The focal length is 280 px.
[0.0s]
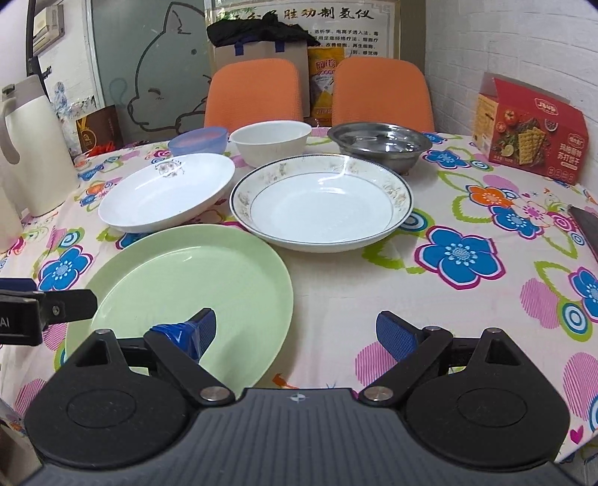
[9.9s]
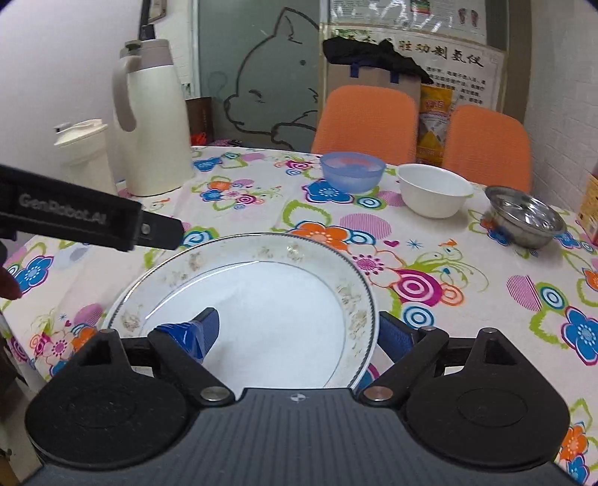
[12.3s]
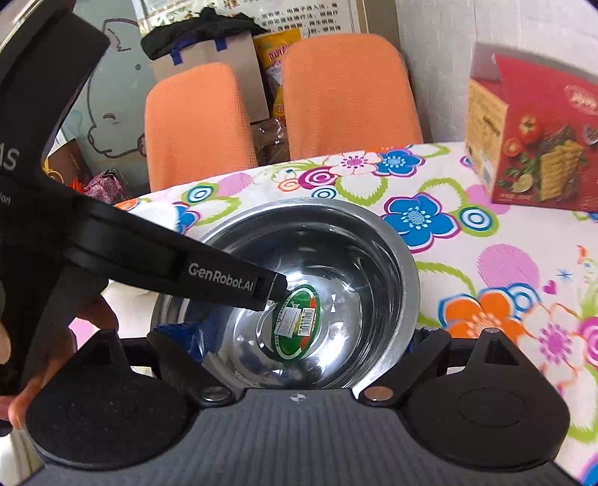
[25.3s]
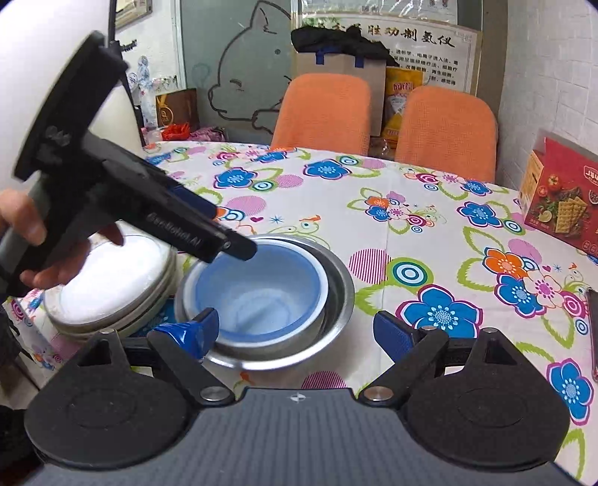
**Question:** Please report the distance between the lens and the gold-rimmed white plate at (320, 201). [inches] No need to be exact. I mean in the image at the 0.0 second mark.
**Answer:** ~12 in

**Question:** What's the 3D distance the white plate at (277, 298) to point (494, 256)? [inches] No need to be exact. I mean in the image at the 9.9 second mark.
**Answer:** ~11 in

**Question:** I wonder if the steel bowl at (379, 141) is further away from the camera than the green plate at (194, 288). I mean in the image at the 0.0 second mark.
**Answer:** Yes

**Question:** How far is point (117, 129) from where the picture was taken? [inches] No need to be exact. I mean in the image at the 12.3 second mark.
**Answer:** ~48 in

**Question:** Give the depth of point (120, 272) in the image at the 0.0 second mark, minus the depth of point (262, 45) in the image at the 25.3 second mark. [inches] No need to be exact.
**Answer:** -42 in

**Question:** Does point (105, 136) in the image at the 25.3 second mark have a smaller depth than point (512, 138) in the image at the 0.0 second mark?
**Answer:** No

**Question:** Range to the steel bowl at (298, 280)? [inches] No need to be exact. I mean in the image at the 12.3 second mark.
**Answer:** ~7 in

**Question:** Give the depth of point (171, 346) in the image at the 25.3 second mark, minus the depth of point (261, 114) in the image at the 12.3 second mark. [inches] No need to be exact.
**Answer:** -35 in

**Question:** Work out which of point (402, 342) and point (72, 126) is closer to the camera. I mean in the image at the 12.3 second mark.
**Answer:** Point (402, 342)

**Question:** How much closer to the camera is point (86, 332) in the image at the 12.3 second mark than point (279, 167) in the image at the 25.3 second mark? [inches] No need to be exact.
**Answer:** 12 in

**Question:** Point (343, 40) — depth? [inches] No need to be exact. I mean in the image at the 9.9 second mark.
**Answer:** ~41 in

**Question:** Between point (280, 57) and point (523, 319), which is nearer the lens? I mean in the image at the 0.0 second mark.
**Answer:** Point (523, 319)

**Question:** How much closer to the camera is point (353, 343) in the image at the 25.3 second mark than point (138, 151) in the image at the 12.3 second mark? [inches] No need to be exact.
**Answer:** 43 in

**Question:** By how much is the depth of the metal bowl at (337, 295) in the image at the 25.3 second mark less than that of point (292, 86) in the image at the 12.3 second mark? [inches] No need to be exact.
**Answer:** 19 in

